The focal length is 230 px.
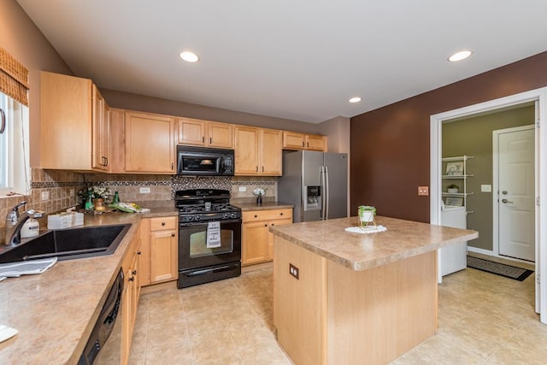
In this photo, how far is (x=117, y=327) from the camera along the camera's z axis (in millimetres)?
1095

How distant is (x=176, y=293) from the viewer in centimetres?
259

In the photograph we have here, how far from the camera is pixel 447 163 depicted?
422 cm

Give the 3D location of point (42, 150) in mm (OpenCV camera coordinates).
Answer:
(-1791, -252, 1764)

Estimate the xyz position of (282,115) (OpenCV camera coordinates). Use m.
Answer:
(0.16, -1.16, 3.95)

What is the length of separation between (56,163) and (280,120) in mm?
3097

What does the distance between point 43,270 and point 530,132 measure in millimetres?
5593

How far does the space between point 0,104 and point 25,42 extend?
477 millimetres

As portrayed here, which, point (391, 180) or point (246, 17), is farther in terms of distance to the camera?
point (391, 180)

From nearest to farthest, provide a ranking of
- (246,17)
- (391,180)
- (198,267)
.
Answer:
(246,17) → (198,267) → (391,180)

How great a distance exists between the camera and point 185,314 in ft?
7.22

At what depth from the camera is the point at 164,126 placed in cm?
291

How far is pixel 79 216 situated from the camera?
1841 mm

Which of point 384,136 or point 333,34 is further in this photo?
point 384,136

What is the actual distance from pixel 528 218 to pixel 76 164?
5830mm

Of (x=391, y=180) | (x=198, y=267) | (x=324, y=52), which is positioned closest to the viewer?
(x=324, y=52)

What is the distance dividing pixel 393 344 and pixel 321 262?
957 mm

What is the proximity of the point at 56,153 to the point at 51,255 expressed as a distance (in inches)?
41.3

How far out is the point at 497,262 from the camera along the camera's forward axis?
11.5 feet

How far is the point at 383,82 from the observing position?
265 cm

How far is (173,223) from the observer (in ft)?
8.71

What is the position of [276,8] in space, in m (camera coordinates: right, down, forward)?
(0.02, -1.16, 1.52)
